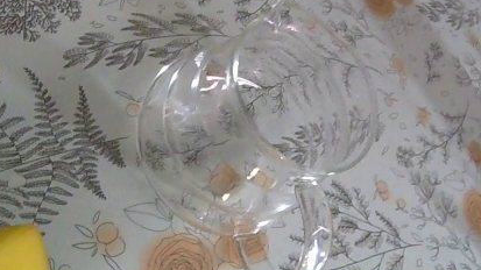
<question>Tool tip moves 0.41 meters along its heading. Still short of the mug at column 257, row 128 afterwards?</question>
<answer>Nope.</answer>
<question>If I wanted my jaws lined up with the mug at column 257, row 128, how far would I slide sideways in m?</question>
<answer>0.005 meters left.</answer>
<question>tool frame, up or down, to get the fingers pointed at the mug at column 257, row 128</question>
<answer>Down.</answer>
